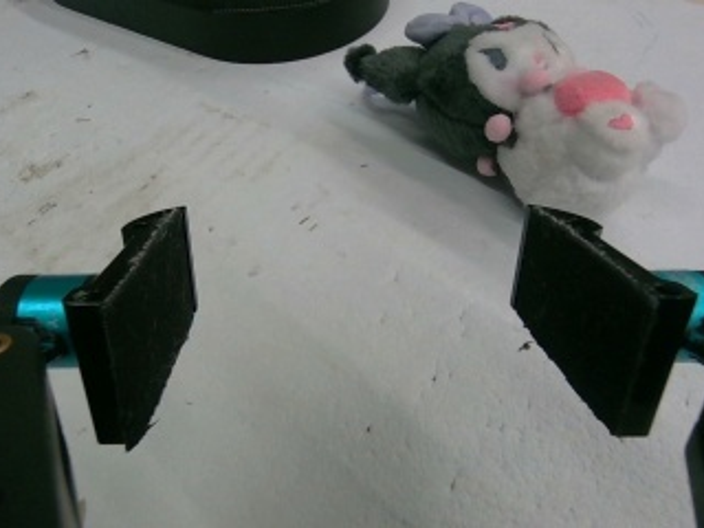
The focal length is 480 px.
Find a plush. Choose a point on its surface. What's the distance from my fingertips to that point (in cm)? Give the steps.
Where the fingertips would meet: pixel (354, 291), depth ≈ 11.2 cm
Plush: pixel (537, 119), depth ≈ 16.9 cm
Forward = object depth − fingertip depth = 16.9 − 11.2 = 5.7 cm
Right of the fingertips ≈ 7.0 cm
Down from the fingertips ≈ -5.8 cm
Distance = √(forward² + right² + down²) = √(5.7² + 7.0² + (-5.8)²) = 10.7 cm
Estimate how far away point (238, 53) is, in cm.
28.1
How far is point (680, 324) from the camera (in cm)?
7.3
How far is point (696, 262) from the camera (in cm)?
17.7
